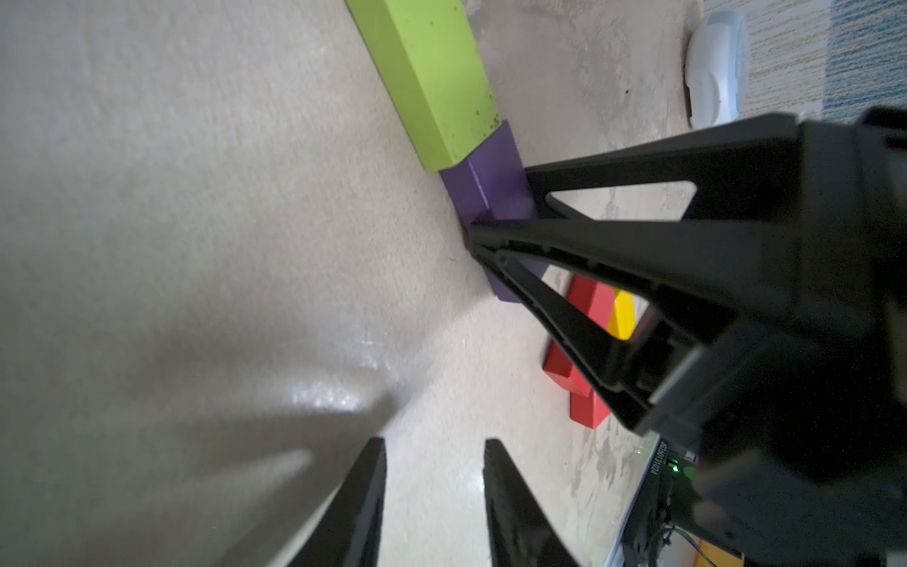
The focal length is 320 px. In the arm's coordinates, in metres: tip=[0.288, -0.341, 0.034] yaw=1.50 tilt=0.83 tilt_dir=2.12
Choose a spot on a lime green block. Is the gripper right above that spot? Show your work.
Lime green block: at (417, 34)
Where the gripper would land: (404, 431)
Offset right in the picture: about -0.008 m (measured in the arm's xy plane; from this camera angle, the point appears right of the landing spot)
Offset up in the picture: about 0.113 m
Picture right, in the arm's axes = (cos(yaw), sin(yaw)) = (cos(1.50), sin(1.50)) = (0.071, 0.997)
Picture up, in the arm's axes = (-sin(yaw), cos(yaw)) = (-0.997, 0.071)
Move = offset right * picture right + offset up * picture up = -0.008 * (0.071, 0.997) + 0.113 * (-0.997, 0.071) = (-0.113, 0.000) m
New position = tip + move = (0.288, -0.341) + (-0.113, 0.000) = (0.175, -0.341) m
Length of the move = sqrt((-0.113)^2 + 0.000^2) = 0.113 m
Lined up (within 0.02 m)? 0.113 >= 0.02, so no
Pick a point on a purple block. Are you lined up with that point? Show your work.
Purple block: at (486, 184)
Where the gripper would land: (404, 431)
Offset right in the picture: about 0.023 m
Offset up in the picture: about 0.080 m
Picture right, in the arm's axes = (cos(yaw), sin(yaw)) = (cos(1.50), sin(1.50)) = (0.071, 0.997)
Picture up, in the arm's axes = (-sin(yaw), cos(yaw)) = (-0.997, 0.071)
Move = offset right * picture right + offset up * picture up = 0.023 * (0.071, 0.997) + 0.080 * (-0.997, 0.071) = (-0.078, 0.029) m
New position = tip + move = (0.288, -0.341) + (-0.078, 0.029) = (0.210, -0.312) m
Length of the move = sqrt((-0.078)^2 + 0.029^2) = 0.083 m
Lined up (within 0.02 m)? 0.083 >= 0.02, so no
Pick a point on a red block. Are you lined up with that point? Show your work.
Red block: at (559, 371)
Where the gripper would land: (404, 431)
Offset right in the picture: about 0.094 m
Offset up in the picture: about 0.002 m
Picture right, in the arm's axes = (cos(yaw), sin(yaw)) = (cos(1.50), sin(1.50)) = (0.071, 0.997)
Picture up, in the arm's axes = (-sin(yaw), cos(yaw)) = (-0.997, 0.071)
Move = offset right * picture right + offset up * picture up = 0.094 * (0.071, 0.997) + 0.002 * (-0.997, 0.071) = (0.005, 0.094) m
New position = tip + move = (0.288, -0.341) + (0.005, 0.094) = (0.293, -0.247) m
Length of the move = sqrt(0.005^2 + 0.094^2) = 0.094 m
Lined up (within 0.02 m)? 0.094 >= 0.02, so no
